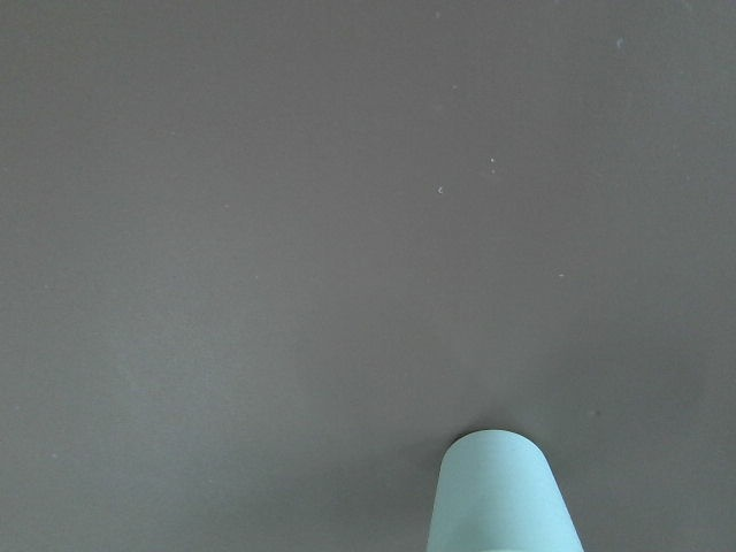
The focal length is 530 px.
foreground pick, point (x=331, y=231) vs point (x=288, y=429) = point (x=331, y=231)
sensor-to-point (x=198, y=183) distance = 223 mm
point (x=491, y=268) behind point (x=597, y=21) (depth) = 46 mm
